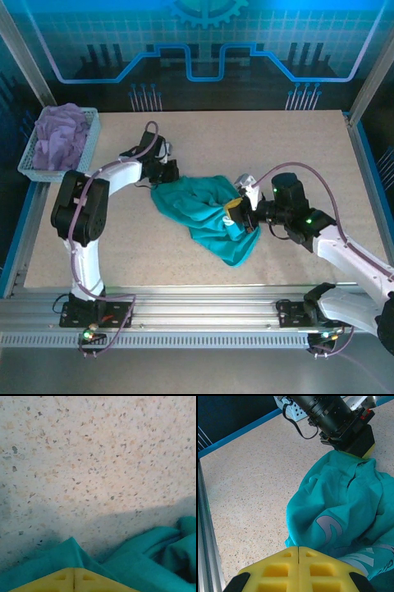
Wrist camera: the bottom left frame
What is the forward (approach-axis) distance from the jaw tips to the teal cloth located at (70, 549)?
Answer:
15 mm
